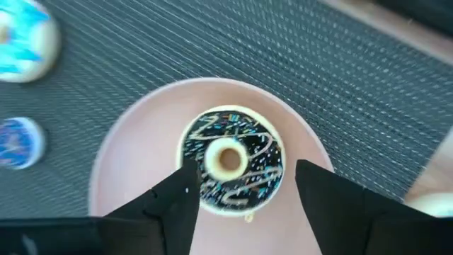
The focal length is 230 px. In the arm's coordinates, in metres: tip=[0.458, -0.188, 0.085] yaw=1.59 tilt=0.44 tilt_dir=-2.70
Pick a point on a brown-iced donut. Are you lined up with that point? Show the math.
Brown-iced donut: at (229, 159)
Where the gripper would land: (256, 158)
Offset right in the image: about -0.019 m
Offset up in the image: about -0.001 m
Image right, in the arm's axes = (cos(yaw), sin(yaw)) = (cos(1.59), sin(1.59)) = (-0.019, 1.000)
Image up, in the arm's axes = (-sin(yaw), cos(yaw)) = (-1.000, -0.019)
Move = offset right * image right + offset up * image up = -0.019 * (-0.019, 1.000) + (-0.001) * (-1.000, -0.019) = (0.001, -0.019) m
Target = tip + move = (0.458, -0.188) + (0.001, -0.019) = (0.459, -0.207) m
Distance to move = sqrt(0.001^2 + (-0.019)^2) = 0.019 m
Lined up (within 0.02 m)? 0.019 < 0.02, so yes
